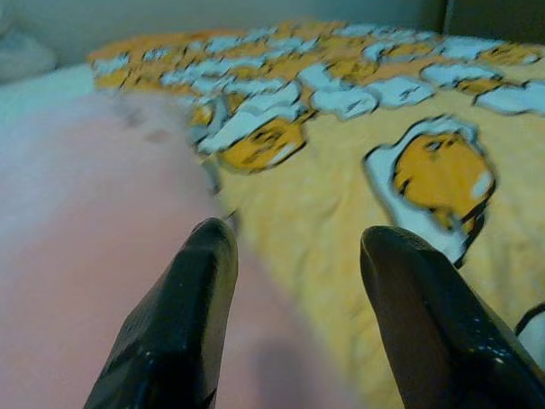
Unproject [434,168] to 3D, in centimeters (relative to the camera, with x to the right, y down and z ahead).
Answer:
(16.1, -3.6, 36.1)

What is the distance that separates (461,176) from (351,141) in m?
0.13

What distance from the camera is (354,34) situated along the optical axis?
0.94 metres

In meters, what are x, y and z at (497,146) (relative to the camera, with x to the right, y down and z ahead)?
(0.237, -0.061, 0.384)

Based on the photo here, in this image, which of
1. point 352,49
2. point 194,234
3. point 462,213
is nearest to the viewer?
point 194,234

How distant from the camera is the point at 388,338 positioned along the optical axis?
8.5 cm

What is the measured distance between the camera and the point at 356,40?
0.89 meters

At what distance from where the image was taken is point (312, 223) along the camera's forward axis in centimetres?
32.2

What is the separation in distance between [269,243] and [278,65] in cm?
57.9

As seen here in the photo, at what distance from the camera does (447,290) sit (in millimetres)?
66

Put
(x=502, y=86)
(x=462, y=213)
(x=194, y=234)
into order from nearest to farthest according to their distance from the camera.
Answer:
1. (x=194, y=234)
2. (x=462, y=213)
3. (x=502, y=86)

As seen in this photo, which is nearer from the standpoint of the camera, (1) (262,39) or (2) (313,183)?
(2) (313,183)

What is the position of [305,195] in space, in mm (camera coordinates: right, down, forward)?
(32, -9, 355)

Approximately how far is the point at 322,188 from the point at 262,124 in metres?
0.19

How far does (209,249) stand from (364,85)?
57.7cm

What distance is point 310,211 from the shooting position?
335mm

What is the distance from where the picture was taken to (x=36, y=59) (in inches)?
41.14

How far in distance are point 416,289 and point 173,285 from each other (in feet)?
0.15

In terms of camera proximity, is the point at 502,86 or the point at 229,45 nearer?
the point at 502,86

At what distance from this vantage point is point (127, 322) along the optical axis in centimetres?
6.6

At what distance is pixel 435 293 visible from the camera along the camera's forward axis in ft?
0.22

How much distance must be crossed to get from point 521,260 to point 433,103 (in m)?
0.28

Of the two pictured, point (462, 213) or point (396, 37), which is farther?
point (396, 37)
